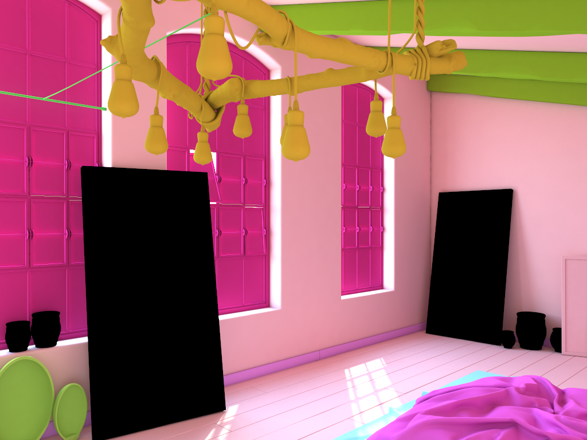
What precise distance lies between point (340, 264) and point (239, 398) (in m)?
2.37

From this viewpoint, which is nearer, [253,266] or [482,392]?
[482,392]

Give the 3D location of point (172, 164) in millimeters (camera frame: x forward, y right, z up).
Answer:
(5129, -1223, 617)

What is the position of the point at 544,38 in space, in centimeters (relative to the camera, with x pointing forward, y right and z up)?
(477, 236, 176)

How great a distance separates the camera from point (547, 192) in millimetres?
7017

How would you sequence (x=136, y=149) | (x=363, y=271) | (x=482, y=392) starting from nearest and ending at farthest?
1. (x=482, y=392)
2. (x=136, y=149)
3. (x=363, y=271)

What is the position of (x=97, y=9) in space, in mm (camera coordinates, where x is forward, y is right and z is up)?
(4509, -1736, 1920)

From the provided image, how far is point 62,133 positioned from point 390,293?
495cm

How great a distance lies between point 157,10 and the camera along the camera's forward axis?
4.76 metres

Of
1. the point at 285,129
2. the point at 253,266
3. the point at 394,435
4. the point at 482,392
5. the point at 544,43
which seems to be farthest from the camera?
the point at 253,266

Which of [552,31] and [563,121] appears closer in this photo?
[552,31]

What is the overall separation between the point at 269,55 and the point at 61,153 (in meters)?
2.57

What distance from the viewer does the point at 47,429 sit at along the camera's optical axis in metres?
4.06

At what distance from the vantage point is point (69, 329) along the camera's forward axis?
4.42m

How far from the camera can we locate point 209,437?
13.3 ft

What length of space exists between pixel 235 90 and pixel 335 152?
3.98m

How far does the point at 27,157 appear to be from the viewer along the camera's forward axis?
415 centimetres

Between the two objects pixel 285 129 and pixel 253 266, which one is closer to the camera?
pixel 285 129

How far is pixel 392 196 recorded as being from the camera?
7.56 metres

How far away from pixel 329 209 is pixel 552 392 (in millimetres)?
3354

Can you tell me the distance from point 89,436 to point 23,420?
0.51 m

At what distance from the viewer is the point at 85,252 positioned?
416 cm

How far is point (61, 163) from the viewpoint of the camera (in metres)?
4.36
